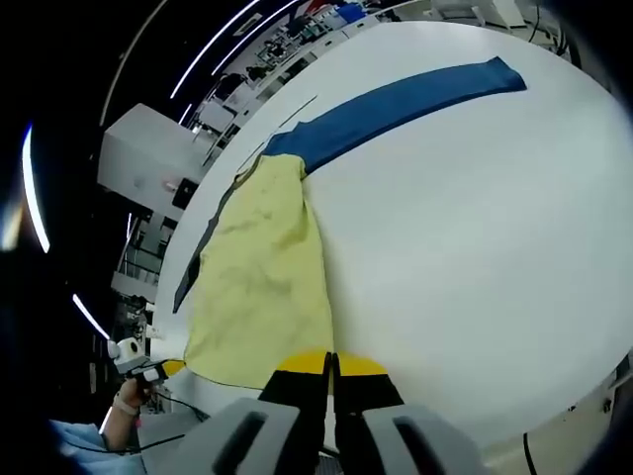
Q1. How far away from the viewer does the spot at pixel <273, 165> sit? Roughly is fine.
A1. 317 mm

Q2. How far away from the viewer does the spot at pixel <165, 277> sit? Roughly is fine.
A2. 964 mm

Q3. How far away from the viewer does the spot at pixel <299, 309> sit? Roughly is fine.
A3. 161 mm

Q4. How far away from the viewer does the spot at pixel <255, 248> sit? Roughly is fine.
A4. 247 mm

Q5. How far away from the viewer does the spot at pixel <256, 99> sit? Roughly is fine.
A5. 1676 mm

